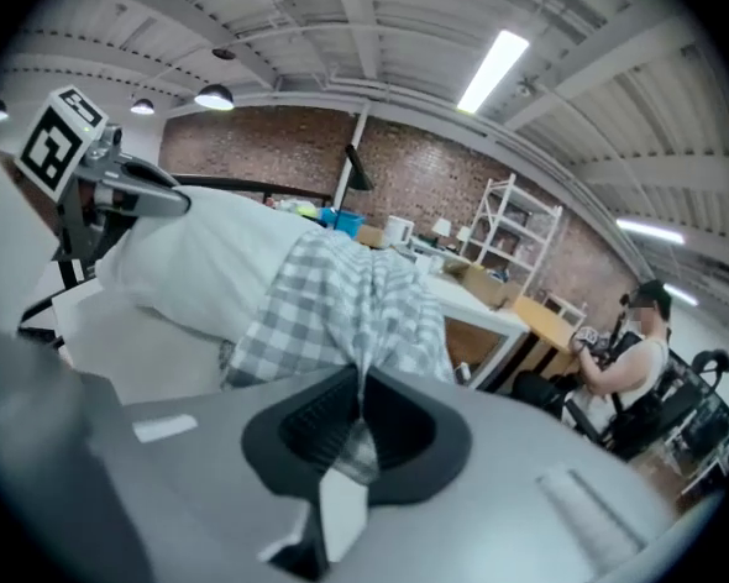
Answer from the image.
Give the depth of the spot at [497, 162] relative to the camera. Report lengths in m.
2.128 metres
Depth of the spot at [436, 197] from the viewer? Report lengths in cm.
252.3 centimetres
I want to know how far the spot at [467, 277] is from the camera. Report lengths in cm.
95.4 centimetres
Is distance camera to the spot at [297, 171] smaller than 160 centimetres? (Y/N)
N
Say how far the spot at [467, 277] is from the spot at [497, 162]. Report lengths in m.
2.673 metres
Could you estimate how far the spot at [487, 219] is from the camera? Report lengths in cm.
247.5 centimetres
